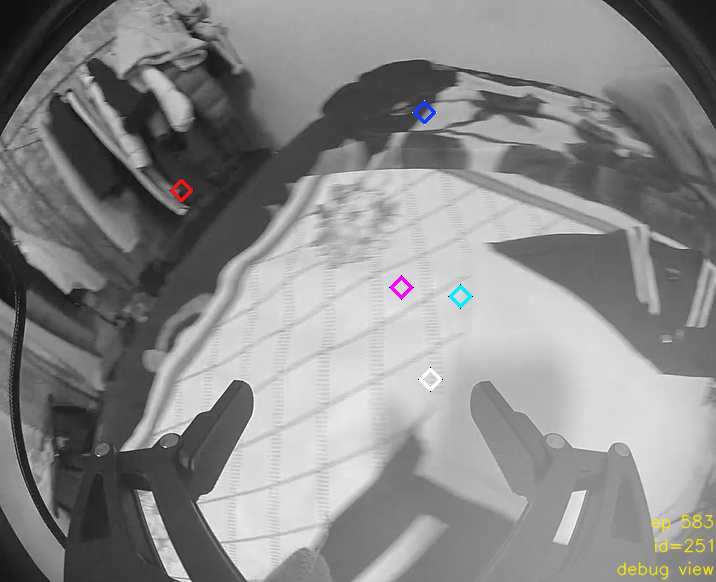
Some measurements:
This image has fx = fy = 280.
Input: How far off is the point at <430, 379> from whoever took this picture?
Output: 255 mm
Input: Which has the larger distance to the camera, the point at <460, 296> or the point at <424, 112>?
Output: The point at <424, 112>
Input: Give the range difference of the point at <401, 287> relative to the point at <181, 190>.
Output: -697 mm
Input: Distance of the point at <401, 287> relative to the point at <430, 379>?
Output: 112 mm
